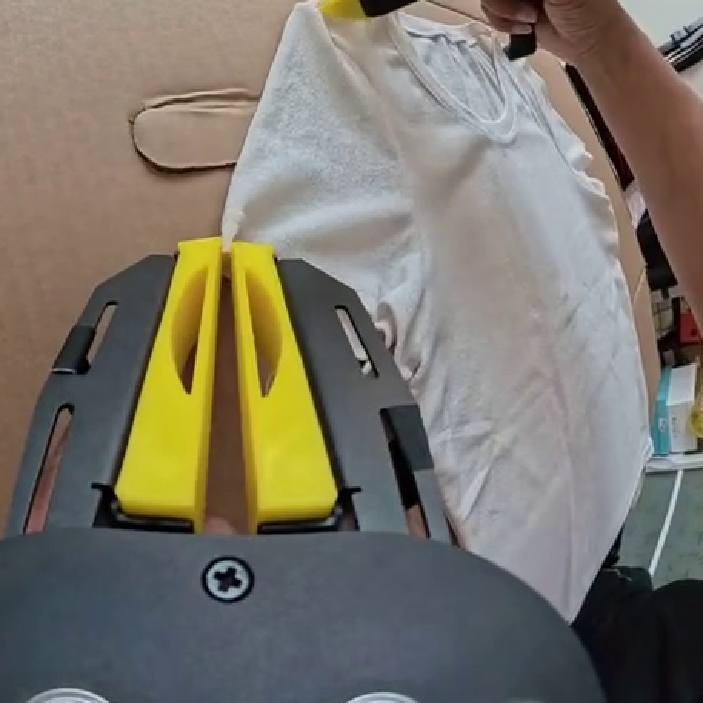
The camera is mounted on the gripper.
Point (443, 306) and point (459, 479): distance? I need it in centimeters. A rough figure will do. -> roughly 12 centimeters
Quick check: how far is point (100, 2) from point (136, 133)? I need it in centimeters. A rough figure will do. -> roughly 9 centimeters
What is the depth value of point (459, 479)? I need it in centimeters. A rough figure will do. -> roughly 31 centimeters
